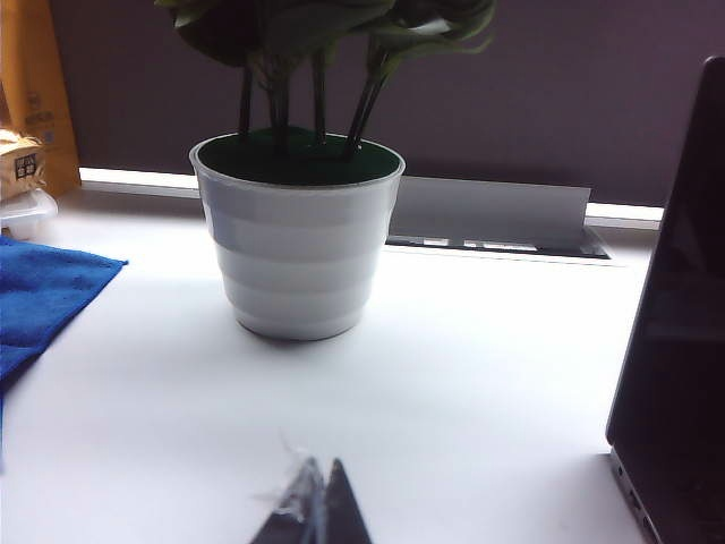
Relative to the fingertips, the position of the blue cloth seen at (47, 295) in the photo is higher.
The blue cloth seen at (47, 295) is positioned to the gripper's left.
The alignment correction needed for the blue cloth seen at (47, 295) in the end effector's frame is 264 mm to the left and 145 mm down.
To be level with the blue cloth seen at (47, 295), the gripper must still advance 300 mm.
